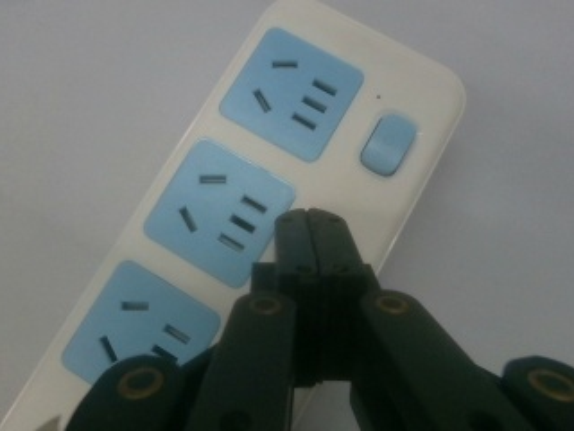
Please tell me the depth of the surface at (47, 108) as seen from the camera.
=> 14.7 cm
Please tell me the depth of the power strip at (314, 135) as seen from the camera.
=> 11.5 cm
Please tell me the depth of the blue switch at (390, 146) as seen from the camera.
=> 11.4 cm
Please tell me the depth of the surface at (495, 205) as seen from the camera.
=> 14.5 cm
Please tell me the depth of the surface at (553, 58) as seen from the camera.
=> 15.4 cm
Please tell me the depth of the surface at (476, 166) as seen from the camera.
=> 14.7 cm
